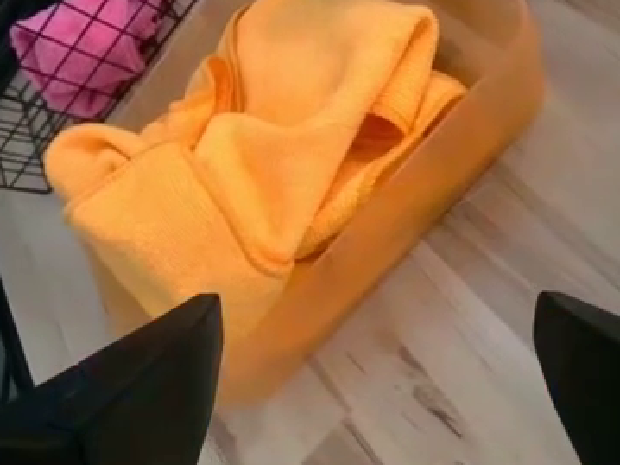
aligned with the orange towel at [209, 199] within 3 centimeters? Answer yes or no. No.
What's the approach distance from the fingertips to the orange towel, in centimetres? Round it. Roughly 13 centimeters.
